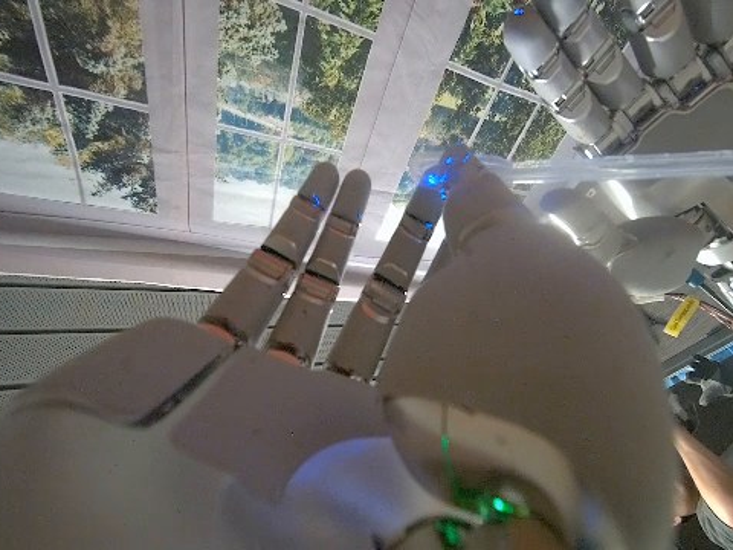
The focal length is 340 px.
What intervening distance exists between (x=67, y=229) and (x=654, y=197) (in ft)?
2.911

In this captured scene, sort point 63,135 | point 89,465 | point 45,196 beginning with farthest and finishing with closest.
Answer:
1. point 45,196
2. point 63,135
3. point 89,465

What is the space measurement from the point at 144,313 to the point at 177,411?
1590mm

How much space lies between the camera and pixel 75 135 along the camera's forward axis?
570mm

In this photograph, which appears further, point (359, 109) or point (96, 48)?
point (359, 109)

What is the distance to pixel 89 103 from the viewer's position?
54.5 cm

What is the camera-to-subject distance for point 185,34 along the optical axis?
0.512m

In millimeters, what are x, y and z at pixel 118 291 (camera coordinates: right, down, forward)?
(-1005, 62, 1408)

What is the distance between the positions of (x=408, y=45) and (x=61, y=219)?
70.1cm

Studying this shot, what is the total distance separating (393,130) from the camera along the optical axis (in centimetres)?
69.1

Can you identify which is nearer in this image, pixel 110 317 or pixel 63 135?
pixel 63 135

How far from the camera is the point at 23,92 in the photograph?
20.34 inches

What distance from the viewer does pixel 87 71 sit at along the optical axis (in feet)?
1.691

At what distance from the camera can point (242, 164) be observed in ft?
2.183

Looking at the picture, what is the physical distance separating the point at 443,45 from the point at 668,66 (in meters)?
0.520

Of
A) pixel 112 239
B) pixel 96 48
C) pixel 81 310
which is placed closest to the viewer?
pixel 96 48

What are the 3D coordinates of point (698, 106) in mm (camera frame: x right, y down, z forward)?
(171, -80, 174)

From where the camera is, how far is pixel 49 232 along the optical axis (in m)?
0.672

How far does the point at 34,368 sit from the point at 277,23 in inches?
52.51

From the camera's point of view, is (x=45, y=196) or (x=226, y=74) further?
(x=45, y=196)

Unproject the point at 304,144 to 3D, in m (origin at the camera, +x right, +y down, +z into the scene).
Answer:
(-0.118, -0.231, 0.668)

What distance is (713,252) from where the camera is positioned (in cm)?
20.0

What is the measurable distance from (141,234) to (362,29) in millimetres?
564
